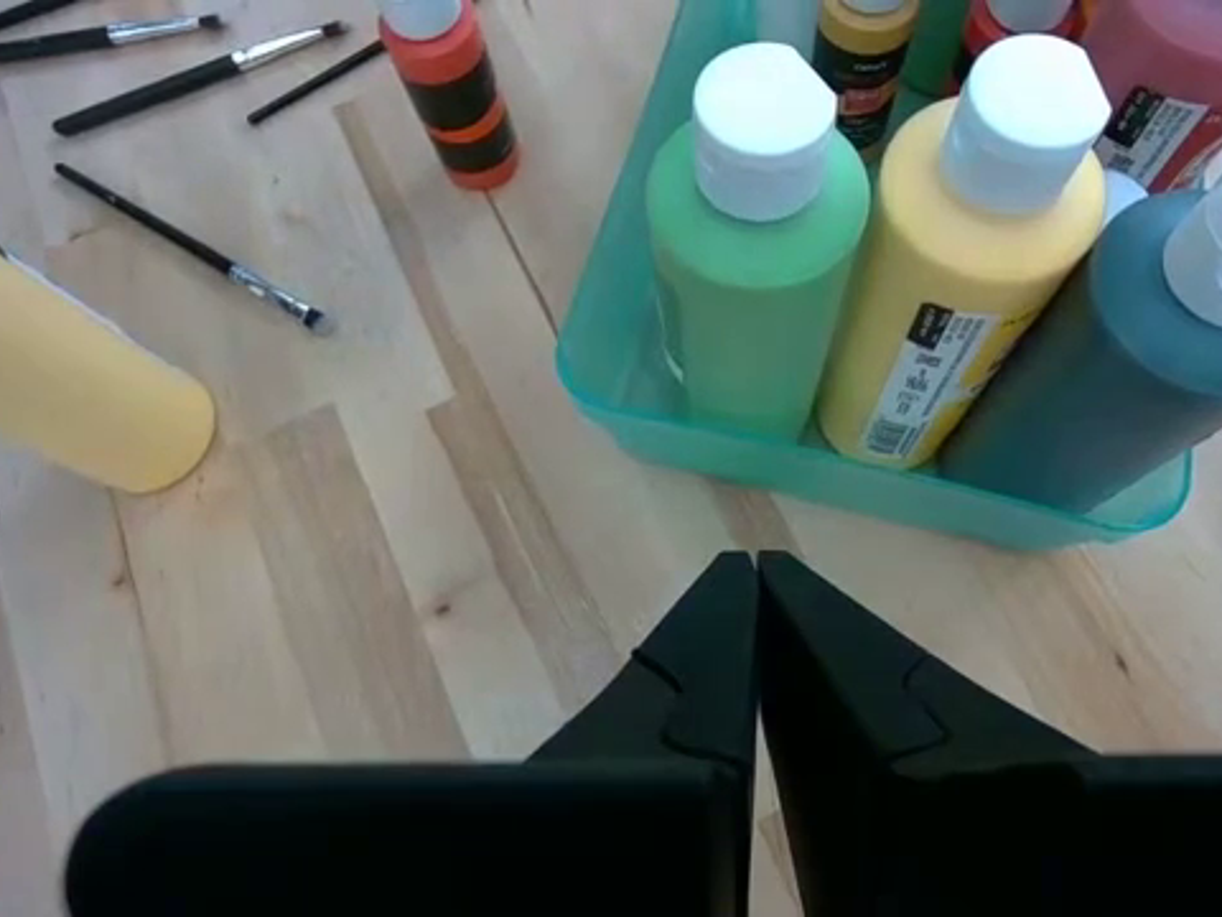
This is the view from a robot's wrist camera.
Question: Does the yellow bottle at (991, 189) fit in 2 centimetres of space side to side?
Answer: no

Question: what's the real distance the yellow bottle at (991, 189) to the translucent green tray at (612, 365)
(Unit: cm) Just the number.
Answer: 16.4

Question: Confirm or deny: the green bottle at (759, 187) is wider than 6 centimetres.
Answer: no

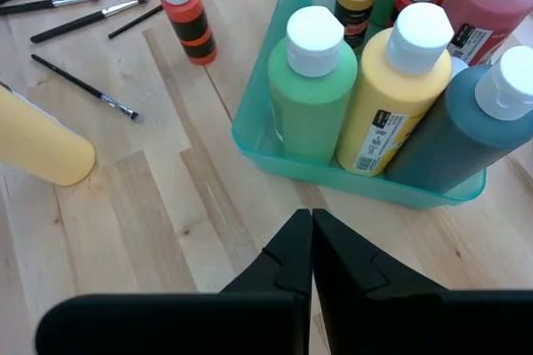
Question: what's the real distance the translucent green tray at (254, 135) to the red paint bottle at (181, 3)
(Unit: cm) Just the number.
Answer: 12.4

